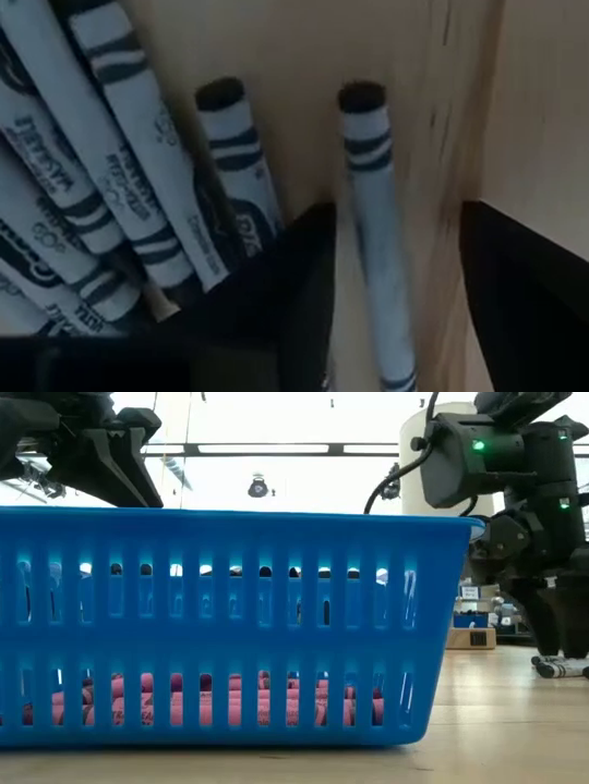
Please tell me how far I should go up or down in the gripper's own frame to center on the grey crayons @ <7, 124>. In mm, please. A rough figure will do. up: 25 mm
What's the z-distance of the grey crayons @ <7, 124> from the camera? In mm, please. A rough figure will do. roughly 89 mm
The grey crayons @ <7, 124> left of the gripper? yes
